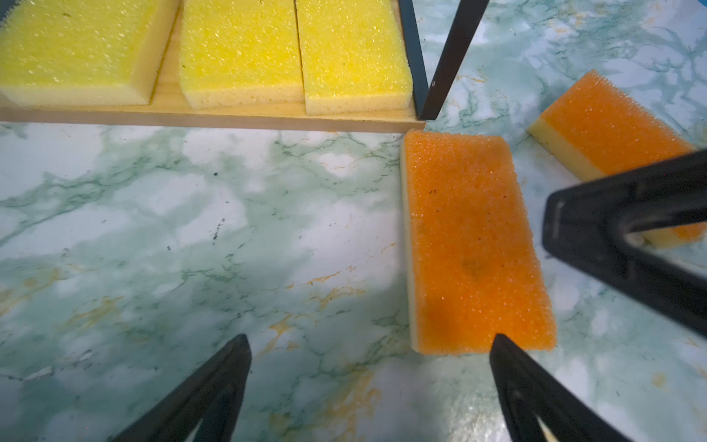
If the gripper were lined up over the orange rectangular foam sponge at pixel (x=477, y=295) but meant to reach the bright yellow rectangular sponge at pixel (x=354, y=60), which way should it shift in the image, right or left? Left
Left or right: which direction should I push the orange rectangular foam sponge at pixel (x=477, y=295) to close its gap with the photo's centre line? Left
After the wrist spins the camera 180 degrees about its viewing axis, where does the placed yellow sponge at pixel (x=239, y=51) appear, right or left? Right
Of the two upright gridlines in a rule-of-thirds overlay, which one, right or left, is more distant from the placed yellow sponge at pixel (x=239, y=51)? Right
